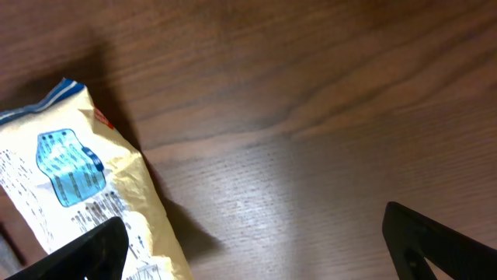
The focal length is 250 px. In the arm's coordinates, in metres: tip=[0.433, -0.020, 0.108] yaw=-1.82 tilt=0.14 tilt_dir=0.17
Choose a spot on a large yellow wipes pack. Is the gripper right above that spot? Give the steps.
Large yellow wipes pack: pixel (76, 182)
Spot straight below the gripper: (255, 139)
Gap right in the picture ≈ -0.132 m
Gap up in the picture ≈ -0.025 m
Picture right, in the arm's axes = (cos(yaw), sin(yaw)) = (cos(-1.82), sin(-1.82)) = (-0.247, -0.969)
Picture up, in the arm's axes = (-sin(yaw), cos(yaw)) = (0.969, -0.247)
Move = gap right × picture right + gap up × picture up = -0.132 × (-0.247, -0.969) + (-0.025) × (0.969, -0.247) = (0.008, 0.134) m
Goal = tip + move = (0.433, -0.020) + (0.008, 0.134) = (0.441, 0.114) m
Length of the move = √(0.008² + 0.134²) = 0.134 m
Lined up (within 0.02 m)? 0.134 ≥ 0.02, so no
